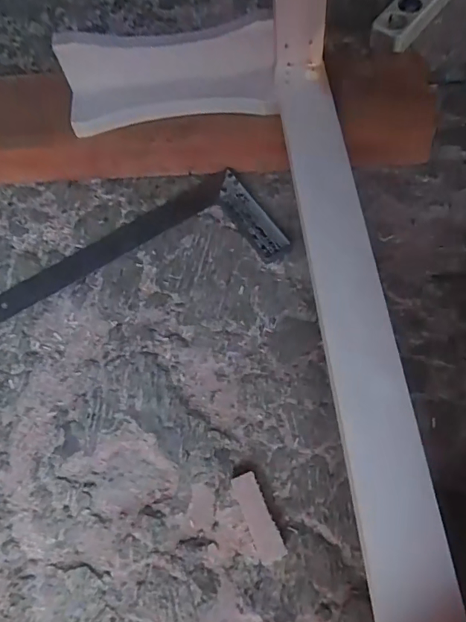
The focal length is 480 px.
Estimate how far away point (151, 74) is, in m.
0.562
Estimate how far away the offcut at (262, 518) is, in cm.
47.3
